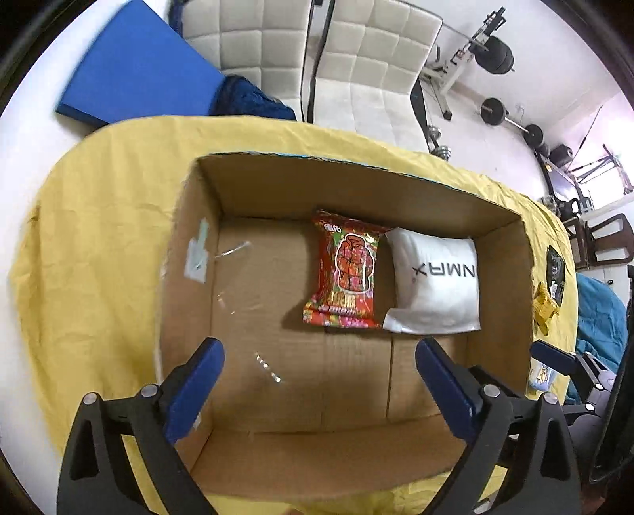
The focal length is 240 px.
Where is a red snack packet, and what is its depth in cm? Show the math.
Location: (344, 273)
Opposite edges: (339, 327), (351, 219)
Span in the image = sqrt((351 - 339)^2 + (327 - 219)^2) = 109 px
Real span: about 10.5 cm
Distance = focal length * real span / span in the image = 240 * 10.5 / 109 = 23.1 cm
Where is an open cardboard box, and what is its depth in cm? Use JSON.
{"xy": [190, 300], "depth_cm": 17.3}
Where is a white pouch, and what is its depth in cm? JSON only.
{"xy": [434, 285], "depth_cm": 21.2}
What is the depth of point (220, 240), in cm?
23.9
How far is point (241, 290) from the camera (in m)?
0.237
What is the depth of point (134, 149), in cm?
23.8
